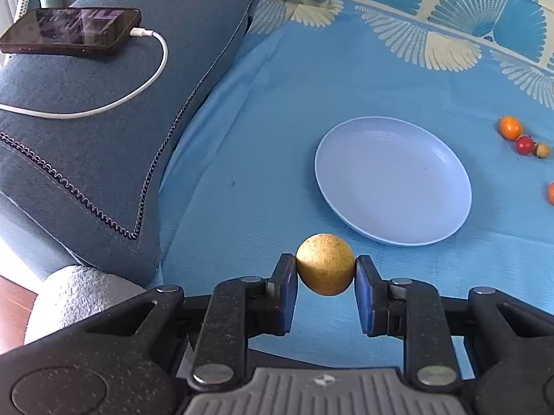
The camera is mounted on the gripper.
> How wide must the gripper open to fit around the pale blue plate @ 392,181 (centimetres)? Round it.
My estimate is 20 cm.
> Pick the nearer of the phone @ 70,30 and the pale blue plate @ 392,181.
I'd say the phone.
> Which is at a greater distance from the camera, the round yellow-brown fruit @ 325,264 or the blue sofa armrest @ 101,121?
I'd go with the blue sofa armrest.
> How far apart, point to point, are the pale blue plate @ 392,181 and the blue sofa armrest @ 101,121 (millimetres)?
I'd say 332 mm.
